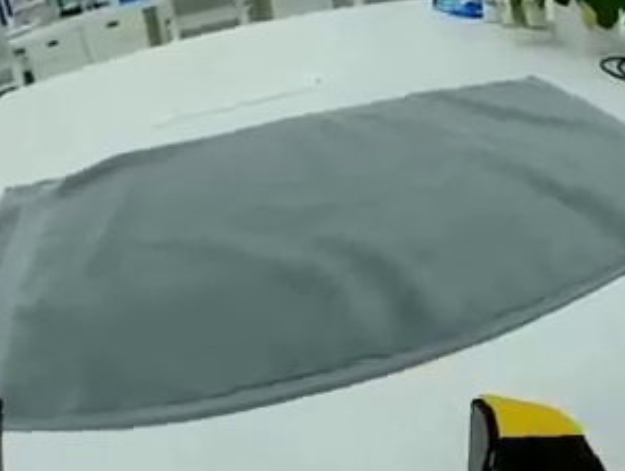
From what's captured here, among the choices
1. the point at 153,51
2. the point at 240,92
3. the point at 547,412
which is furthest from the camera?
the point at 153,51

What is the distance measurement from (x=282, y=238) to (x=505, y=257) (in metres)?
0.16

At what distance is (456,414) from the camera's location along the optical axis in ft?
0.65

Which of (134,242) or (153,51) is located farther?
(153,51)

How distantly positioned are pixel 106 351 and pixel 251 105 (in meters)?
0.39

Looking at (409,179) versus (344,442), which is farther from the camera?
(409,179)

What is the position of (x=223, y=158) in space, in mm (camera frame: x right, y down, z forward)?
(-89, -77, 441)

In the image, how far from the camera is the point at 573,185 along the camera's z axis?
33.7cm

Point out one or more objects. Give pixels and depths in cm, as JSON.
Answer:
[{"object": "flat grey rectangular cloth towel", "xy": [312, 247], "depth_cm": 31.2}]

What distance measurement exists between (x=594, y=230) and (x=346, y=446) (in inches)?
9.34

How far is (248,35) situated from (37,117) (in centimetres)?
50.5

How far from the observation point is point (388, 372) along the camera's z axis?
8.82 inches

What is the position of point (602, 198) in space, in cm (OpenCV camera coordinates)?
(24.3, -2.5, 31.6)

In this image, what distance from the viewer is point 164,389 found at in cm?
22.6

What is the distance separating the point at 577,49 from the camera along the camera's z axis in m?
0.66

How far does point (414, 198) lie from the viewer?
0.35 metres

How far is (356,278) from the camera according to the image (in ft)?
0.93

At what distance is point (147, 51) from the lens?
3.222ft
